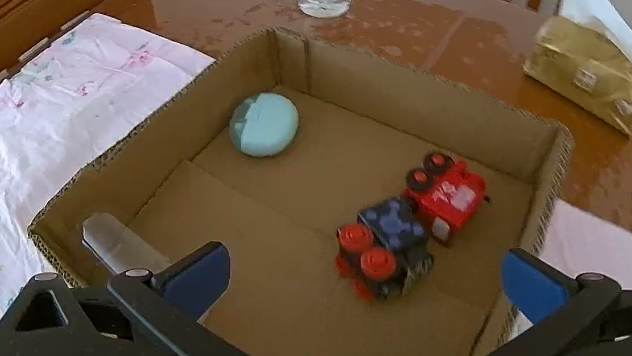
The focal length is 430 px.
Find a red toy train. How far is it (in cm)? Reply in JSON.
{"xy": [447, 195], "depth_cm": 26.1}
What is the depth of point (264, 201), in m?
0.289
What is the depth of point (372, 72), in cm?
31.6
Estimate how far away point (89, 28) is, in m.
0.461
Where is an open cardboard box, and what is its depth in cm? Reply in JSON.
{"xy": [291, 44], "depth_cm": 33.2}
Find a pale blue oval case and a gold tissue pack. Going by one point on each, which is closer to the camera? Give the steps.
Pale blue oval case: pixel (264, 124), depth ≈ 30.6 cm
Gold tissue pack: pixel (590, 78), depth ≈ 36.2 cm
Depths: 30.6 < 36.2
Answer: pale blue oval case
